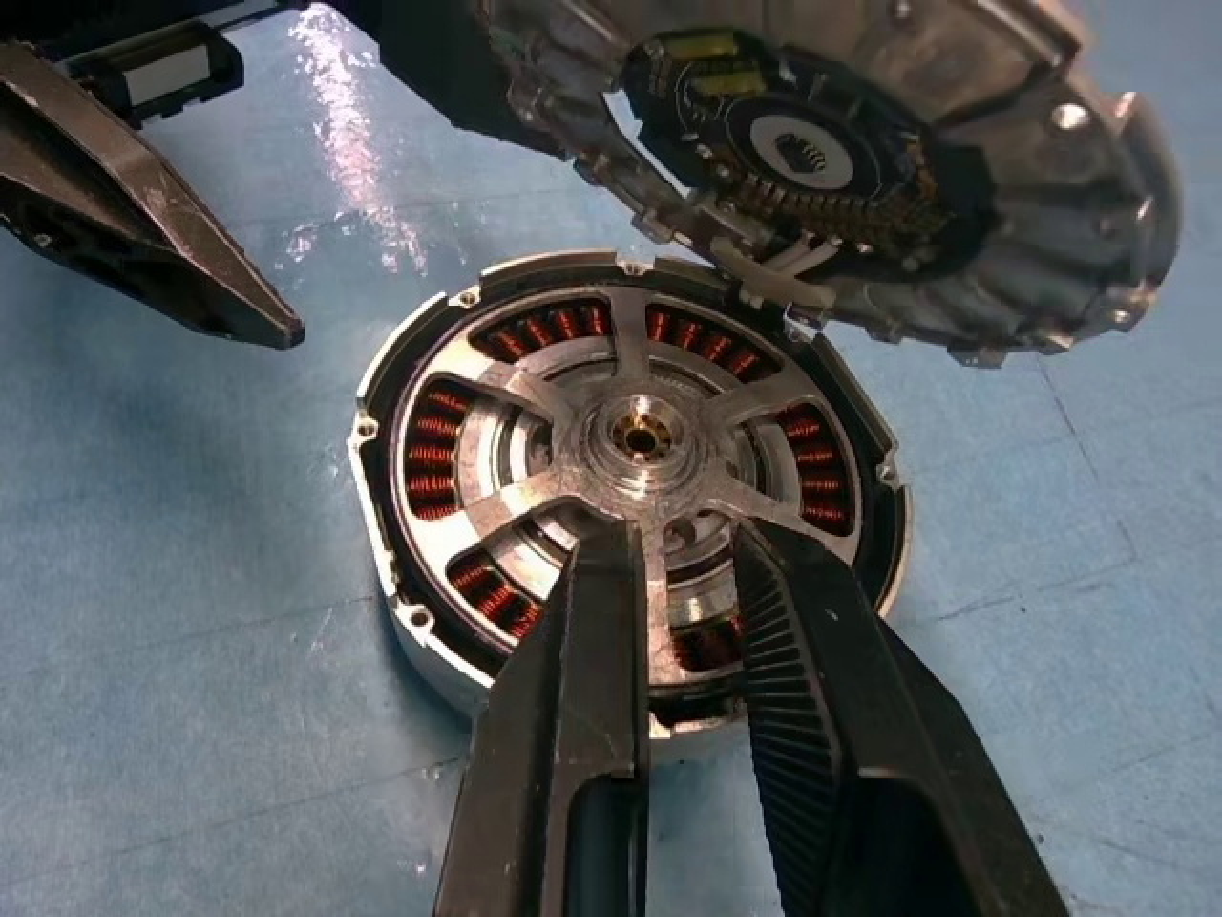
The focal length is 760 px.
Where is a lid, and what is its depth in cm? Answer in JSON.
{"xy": [902, 167], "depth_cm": 9.4}
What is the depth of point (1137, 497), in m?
0.184
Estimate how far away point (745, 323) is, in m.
0.150
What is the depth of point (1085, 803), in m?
0.143
